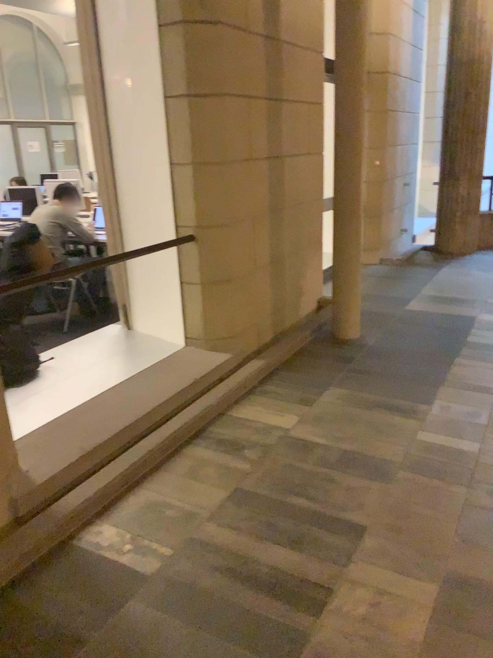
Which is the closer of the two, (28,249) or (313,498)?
(313,498)

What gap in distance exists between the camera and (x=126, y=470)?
8.11 feet

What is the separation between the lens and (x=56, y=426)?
2.79 meters

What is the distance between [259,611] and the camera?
177cm

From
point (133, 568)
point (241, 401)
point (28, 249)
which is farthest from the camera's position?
point (28, 249)

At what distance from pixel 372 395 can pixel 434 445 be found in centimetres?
61

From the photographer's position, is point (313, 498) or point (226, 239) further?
point (226, 239)

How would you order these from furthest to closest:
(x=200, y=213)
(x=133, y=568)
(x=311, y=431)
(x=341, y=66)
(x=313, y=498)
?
1. (x=341, y=66)
2. (x=200, y=213)
3. (x=311, y=431)
4. (x=313, y=498)
5. (x=133, y=568)

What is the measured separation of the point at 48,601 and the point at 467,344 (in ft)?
10.6

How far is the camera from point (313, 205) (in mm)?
4551

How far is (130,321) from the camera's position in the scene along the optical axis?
423 cm

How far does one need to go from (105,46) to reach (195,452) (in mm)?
2767

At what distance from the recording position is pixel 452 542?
2.04m

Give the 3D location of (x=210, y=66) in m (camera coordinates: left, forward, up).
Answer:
(0.21, 3.29, 1.54)

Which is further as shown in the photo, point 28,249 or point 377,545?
point 28,249

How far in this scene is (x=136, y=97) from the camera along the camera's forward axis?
143 inches

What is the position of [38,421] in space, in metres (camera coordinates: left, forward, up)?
(1.07, 2.82, -0.52)

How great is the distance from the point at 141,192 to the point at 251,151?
2.74 feet

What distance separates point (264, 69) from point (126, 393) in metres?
2.37

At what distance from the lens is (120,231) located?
410 centimetres

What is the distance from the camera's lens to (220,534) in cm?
214

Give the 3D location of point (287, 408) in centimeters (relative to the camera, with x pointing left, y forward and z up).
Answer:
(-24, 316, -50)

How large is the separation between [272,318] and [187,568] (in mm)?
2526
